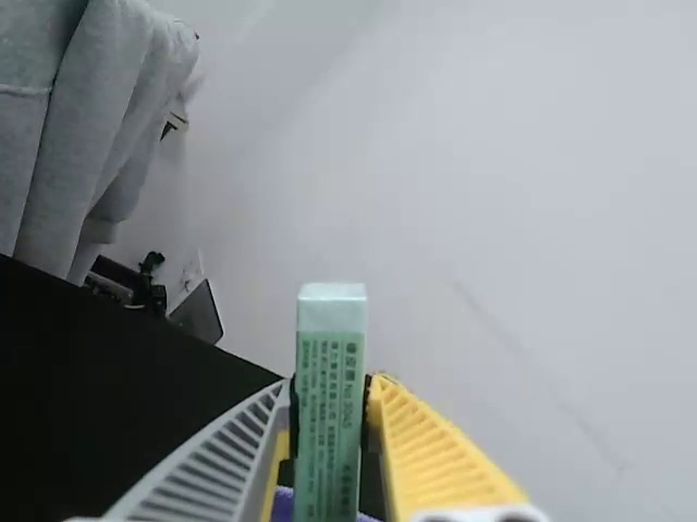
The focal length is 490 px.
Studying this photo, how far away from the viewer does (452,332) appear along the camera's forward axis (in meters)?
0.82

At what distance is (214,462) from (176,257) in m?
1.44

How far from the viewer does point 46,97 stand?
0.40m

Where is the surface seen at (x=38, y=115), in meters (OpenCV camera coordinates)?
(-0.242, -0.114, 0.403)

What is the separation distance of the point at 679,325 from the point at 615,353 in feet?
0.26

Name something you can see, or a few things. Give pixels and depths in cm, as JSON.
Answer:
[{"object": "green eraser", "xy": [329, 404], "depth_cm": 12.3}]

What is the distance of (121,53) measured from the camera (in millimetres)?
428

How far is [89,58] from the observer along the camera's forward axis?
398mm

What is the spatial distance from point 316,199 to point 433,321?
45.6 centimetres

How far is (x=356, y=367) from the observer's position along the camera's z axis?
0.404 feet

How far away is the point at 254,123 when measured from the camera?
4.675 ft

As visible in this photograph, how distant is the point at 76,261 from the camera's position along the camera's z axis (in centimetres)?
73.9

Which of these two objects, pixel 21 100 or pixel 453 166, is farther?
pixel 453 166

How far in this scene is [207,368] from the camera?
0.52 m

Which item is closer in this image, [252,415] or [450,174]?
[252,415]

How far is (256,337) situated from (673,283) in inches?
31.12

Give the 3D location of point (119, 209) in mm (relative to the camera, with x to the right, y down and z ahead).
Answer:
(-307, -66, 700)
